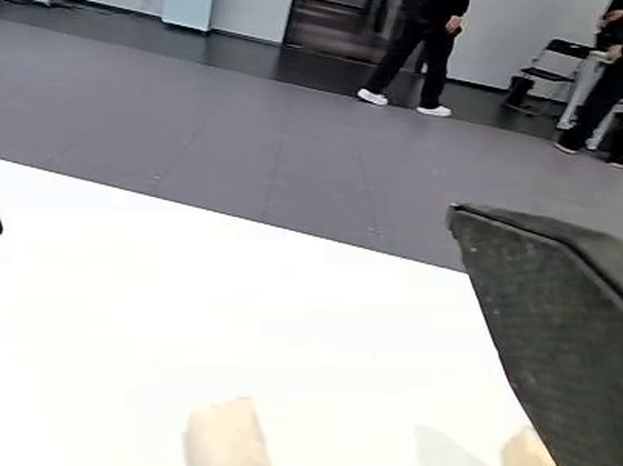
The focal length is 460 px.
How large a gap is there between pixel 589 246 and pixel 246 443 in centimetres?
21.6

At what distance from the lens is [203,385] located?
28.7cm

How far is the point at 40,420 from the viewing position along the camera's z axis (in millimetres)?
237

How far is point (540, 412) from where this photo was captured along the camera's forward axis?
0.078m

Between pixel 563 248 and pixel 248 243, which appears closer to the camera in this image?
pixel 563 248

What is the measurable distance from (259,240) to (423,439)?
221mm

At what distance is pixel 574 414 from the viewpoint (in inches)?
2.78

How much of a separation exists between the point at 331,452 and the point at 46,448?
0.151 metres

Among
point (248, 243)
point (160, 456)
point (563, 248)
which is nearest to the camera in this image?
point (563, 248)

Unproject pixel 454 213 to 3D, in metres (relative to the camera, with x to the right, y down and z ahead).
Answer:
(0.029, -0.004, 0.098)

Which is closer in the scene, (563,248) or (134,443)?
(563,248)

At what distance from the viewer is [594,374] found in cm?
6.6

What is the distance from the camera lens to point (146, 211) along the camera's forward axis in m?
0.441

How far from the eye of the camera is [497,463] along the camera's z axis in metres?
0.300

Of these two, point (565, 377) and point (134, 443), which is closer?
point (565, 377)

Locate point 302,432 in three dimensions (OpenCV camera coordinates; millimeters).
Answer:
(-6, 116, 279)

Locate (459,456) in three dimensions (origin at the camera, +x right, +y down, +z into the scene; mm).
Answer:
(86, 132, 296)

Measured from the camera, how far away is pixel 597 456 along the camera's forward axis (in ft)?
0.220

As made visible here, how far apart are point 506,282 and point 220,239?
36.8 centimetres

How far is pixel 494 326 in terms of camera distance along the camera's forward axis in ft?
0.290

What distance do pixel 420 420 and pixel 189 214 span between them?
274 mm

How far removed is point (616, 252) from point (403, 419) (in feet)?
0.872

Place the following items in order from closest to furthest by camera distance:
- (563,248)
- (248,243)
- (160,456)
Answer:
(563,248), (160,456), (248,243)
